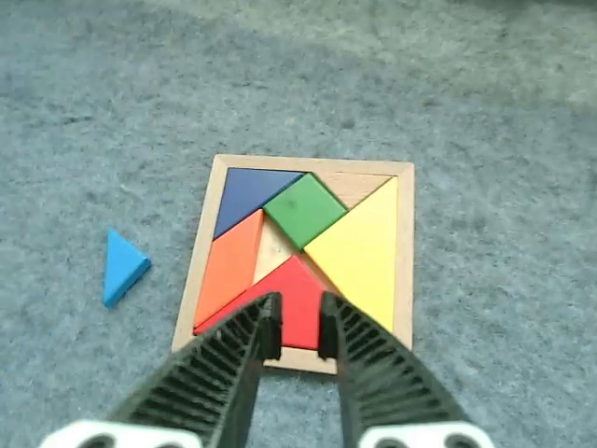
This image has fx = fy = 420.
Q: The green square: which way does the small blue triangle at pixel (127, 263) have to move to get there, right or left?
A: Right
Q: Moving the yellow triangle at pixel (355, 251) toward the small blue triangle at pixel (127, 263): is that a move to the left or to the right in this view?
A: Left
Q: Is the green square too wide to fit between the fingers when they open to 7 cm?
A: No
